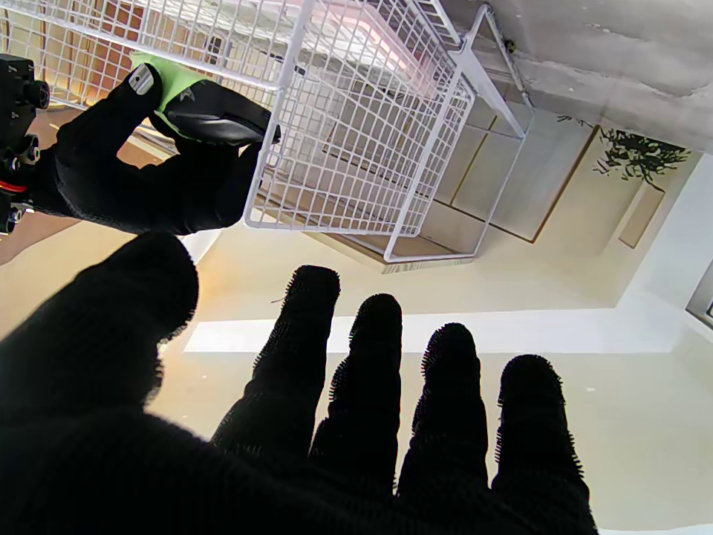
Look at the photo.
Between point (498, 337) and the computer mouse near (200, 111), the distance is 41 cm.
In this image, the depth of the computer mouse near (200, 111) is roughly 24 cm.
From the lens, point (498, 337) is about 50 cm away.
